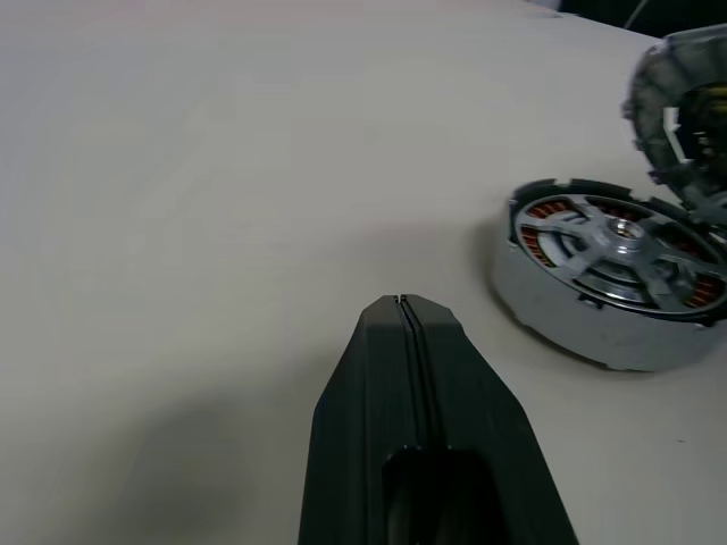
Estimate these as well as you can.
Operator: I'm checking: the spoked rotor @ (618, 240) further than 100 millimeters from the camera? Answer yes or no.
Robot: Yes.
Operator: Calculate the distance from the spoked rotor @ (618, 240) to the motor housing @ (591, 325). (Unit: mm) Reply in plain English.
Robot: A string stretched from the spoked rotor @ (618, 240) to the motor housing @ (591, 325) would measure 50 millimeters.
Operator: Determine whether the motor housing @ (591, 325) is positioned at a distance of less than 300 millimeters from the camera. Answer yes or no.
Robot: Yes.
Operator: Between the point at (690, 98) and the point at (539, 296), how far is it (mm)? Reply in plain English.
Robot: The point at (539, 296) and the point at (690, 98) sit about 97 millimeters from each other.
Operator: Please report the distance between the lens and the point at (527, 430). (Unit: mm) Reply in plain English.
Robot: The point at (527, 430) has a depth from the camera of 61 millimeters.
